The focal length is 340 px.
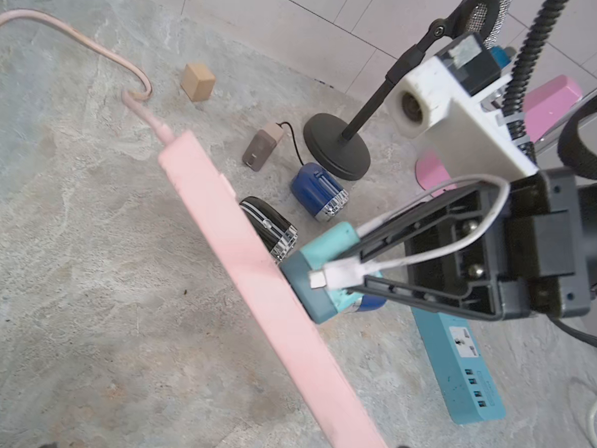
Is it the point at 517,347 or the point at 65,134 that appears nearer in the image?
the point at 65,134

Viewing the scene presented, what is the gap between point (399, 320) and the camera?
0.408 m

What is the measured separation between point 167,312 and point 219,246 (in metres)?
0.100

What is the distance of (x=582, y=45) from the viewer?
0.766 meters

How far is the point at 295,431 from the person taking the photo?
10.55 inches

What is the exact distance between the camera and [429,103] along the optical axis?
23.2cm

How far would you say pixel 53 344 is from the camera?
196 mm

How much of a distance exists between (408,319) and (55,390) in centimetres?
36.2

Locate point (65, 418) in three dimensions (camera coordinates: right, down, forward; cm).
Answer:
(-14.7, 11.6, 18.0)

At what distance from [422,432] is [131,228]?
1.090 feet

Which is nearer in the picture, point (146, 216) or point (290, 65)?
point (146, 216)

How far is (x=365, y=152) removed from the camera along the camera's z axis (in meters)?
0.560

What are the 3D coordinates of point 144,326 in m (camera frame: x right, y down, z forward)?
(-0.119, 0.074, 0.239)

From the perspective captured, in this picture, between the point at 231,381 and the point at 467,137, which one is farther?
the point at 231,381

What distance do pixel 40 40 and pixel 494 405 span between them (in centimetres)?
58.7

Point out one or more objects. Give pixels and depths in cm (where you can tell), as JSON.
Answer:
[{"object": "loose connector", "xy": [336, 277], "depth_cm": 19.0}, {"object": "black electric shaver", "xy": [269, 225]}, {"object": "brown adapter", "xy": [260, 143], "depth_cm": 40.4}, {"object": "pink power strip", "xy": [252, 282], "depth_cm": 19.3}]

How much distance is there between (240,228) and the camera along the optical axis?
198mm

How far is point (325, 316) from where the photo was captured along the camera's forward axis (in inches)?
7.81
